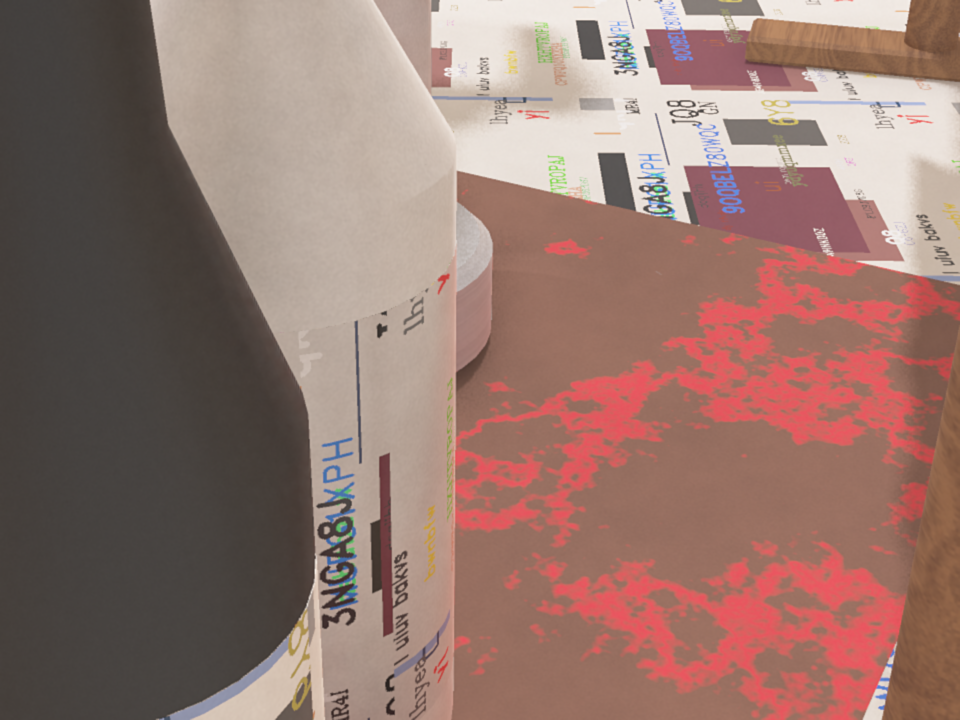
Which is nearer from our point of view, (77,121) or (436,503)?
(77,121)

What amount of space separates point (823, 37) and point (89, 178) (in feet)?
1.920

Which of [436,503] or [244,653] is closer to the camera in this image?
[244,653]

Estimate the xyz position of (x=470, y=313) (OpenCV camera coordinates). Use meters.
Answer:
(-0.003, -0.014, 0.461)

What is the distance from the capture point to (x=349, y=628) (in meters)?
0.298

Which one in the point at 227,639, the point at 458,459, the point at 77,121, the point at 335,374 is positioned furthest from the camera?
the point at 458,459

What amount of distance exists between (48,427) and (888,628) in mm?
259

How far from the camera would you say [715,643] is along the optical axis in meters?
0.369

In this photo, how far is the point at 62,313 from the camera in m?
0.165

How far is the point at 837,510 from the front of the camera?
415mm

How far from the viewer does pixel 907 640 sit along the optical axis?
0.254 m

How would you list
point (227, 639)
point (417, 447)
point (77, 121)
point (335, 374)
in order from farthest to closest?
point (417, 447) > point (335, 374) > point (227, 639) > point (77, 121)

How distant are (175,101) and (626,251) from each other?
30.7 centimetres

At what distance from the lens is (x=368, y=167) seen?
0.257m

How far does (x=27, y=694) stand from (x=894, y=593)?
0.852 ft

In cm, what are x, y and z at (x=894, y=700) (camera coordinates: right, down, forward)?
(6.9, 5.7, 26.1)

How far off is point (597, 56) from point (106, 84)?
0.569 m

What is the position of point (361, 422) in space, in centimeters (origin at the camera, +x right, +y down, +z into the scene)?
(-2.1, 1.1, 27.6)

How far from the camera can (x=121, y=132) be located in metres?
0.165

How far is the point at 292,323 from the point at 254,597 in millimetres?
82

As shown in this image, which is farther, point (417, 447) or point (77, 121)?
point (417, 447)

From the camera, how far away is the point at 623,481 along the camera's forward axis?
425 mm

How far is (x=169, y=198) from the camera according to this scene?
17.2 cm
